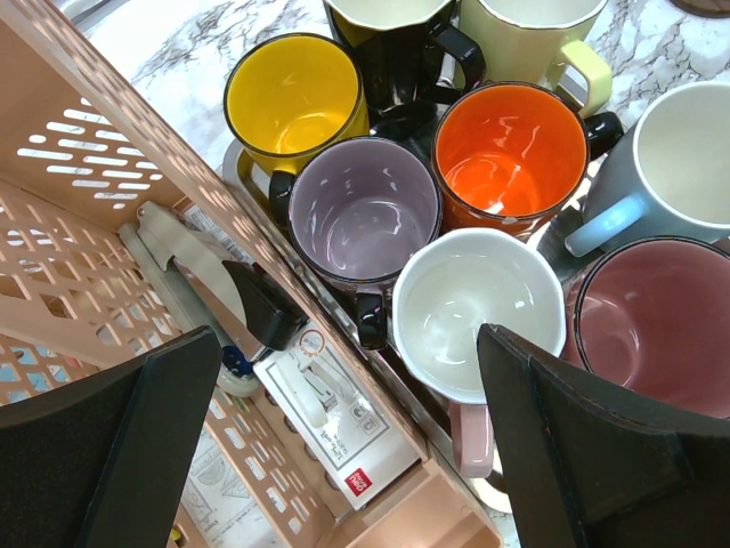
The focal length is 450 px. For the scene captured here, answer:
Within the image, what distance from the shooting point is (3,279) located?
17.8 cm

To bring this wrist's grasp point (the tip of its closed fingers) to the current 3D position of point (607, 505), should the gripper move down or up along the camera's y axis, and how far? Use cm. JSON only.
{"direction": "down", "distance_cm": 1.8}

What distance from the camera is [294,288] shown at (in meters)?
0.253

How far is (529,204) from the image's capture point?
0.325m

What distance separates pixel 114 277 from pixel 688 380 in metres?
0.326

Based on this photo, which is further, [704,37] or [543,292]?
[704,37]

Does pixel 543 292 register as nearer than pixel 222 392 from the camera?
Yes

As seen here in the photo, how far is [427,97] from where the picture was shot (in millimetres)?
318

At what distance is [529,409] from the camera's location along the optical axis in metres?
0.104

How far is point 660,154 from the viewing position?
276mm

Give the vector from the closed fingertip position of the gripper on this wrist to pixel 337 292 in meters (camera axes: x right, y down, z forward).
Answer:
(-0.016, -0.009, 0.180)

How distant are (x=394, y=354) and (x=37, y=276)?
0.705 feet

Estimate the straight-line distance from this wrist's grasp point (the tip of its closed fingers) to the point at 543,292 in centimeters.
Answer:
11.4

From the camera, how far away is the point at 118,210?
0.993 feet

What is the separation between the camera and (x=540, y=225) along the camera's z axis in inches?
10.53

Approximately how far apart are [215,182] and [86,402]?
228 millimetres

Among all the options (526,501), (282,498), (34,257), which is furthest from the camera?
(282,498)

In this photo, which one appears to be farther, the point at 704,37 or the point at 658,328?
the point at 704,37

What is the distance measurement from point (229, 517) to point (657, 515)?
0.293m

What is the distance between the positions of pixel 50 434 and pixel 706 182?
33.7 cm

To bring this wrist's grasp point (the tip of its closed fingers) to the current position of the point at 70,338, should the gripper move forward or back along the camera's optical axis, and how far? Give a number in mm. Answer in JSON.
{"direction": "forward", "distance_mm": 33}

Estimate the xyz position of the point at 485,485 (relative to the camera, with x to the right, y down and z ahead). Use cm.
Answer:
(7.6, 13.4, 29.0)

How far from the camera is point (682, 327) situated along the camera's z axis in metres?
0.242

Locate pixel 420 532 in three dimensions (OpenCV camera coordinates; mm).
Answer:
(33, 165, 290)

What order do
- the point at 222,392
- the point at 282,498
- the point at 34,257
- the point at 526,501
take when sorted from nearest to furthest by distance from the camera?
the point at 526,501, the point at 34,257, the point at 282,498, the point at 222,392

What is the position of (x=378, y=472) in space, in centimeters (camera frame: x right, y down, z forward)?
(0.5, 11.5, 26.8)

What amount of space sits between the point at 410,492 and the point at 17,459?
190mm
